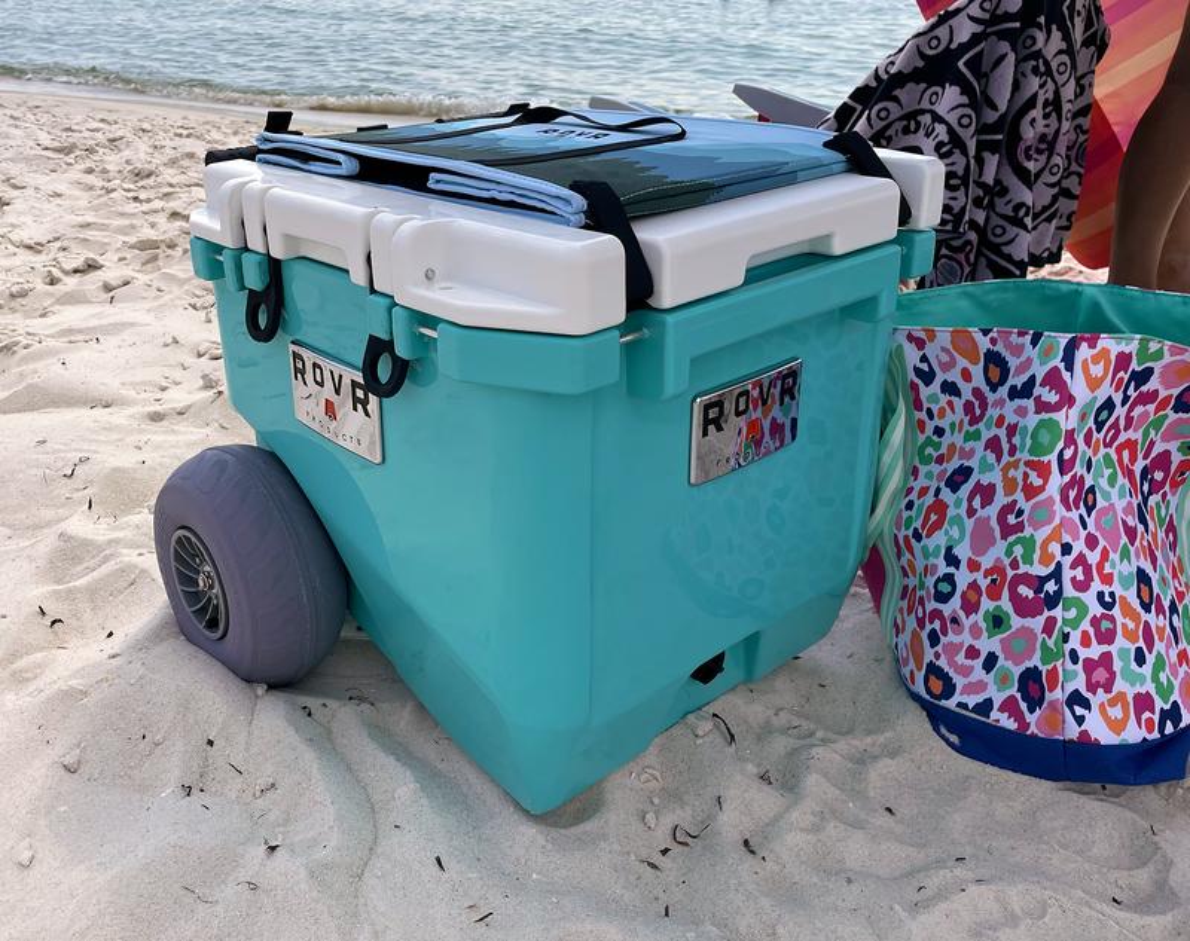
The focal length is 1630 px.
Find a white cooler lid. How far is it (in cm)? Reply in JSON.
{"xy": [548, 251], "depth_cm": 120.8}
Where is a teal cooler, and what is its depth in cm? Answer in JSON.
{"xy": [585, 492], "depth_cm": 130.9}
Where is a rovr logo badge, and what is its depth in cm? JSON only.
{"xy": [744, 422], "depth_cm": 142.9}
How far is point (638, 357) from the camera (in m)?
1.291
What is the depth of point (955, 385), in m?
1.624
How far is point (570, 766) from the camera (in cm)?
144.0
